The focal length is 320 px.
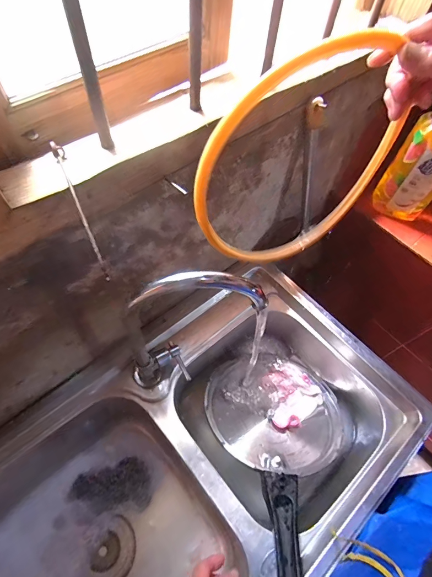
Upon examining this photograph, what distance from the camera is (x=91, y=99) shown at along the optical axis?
0.956 ft

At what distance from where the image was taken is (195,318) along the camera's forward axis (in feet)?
1.99

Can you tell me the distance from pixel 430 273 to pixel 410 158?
9.95 inches

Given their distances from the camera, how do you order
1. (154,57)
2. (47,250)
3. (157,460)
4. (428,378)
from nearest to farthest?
1. (47,250)
2. (154,57)
3. (157,460)
4. (428,378)

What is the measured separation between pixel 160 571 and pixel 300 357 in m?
0.47

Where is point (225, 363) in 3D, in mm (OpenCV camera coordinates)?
(20, 162, 695)

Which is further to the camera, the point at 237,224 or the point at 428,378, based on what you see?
the point at 428,378

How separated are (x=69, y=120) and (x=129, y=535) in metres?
0.68

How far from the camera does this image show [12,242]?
303 mm

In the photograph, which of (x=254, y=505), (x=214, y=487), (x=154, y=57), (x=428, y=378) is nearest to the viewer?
(x=154, y=57)

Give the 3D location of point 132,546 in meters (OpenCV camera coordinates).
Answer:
(-0.151, 0.468, 0.587)

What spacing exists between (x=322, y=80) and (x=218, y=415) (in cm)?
58.9

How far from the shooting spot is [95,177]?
1.053 ft

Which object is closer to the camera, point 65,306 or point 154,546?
point 65,306

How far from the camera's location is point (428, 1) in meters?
0.52

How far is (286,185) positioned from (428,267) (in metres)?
0.37

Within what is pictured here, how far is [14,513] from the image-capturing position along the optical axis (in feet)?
1.95

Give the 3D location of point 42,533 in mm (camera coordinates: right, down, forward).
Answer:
(-313, 441, 583)

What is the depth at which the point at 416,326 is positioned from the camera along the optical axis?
0.85 metres

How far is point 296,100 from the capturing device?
0.44 m

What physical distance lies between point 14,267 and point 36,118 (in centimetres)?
14.4

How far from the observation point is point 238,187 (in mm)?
499

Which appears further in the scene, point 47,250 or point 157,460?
point 157,460
